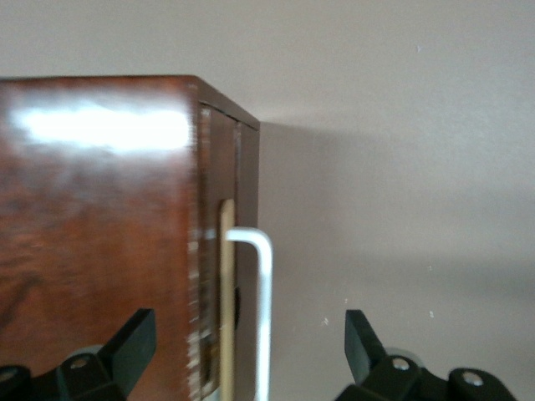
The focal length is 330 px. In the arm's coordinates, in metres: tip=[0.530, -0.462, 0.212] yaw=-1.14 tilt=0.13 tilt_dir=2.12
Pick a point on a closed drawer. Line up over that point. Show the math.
Closed drawer: at (225, 251)
Spot straight below the gripper: (268, 281)
Gap right in the image ≈ -0.026 m
Gap up in the image ≈ 0.025 m
Image right, in the arm's axes = (cos(yaw), sin(yaw)) = (cos(-1.14), sin(-1.14)) = (0.418, -0.909)
Image up, in the arm's axes = (-sin(yaw), cos(yaw)) = (0.909, 0.418)
Move = gap right × image right + gap up × image up = -0.026 × (0.418, -0.909) + 0.025 × (0.909, 0.418) = (0.012, 0.034) m
Target = tip + move = (0.530, -0.462) + (0.012, 0.034) = (0.542, -0.428) m
Length of the move = √(0.012² + 0.034²) = 0.036 m
Already lined up (within 0.02 m)? 0.036 ≥ 0.02, so no
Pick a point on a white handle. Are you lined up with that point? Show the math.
White handle: at (262, 310)
Spot straight below the gripper: (268, 281)
Gap right in the image ≈ -0.005 m
Gap up in the image ≈ -0.025 m
Image right, in the arm's axes = (cos(yaw), sin(yaw)) = (cos(-1.14), sin(-1.14)) = (0.418, -0.909)
Image up, in the arm's axes = (-sin(yaw), cos(yaw)) = (0.909, 0.418)
Move = gap right × image right + gap up × image up = -0.005 × (0.418, -0.909) + (-0.025) × (0.909, 0.418) = (-0.025, -0.006) m
Target = tip + move = (0.530, -0.462) + (-0.025, -0.006) = (0.505, -0.468) m
Length of the move = √((-0.025)² + (-0.006)²) = 0.026 m
Lined up (within 0.02 m)? 0.026 ≥ 0.02, so no
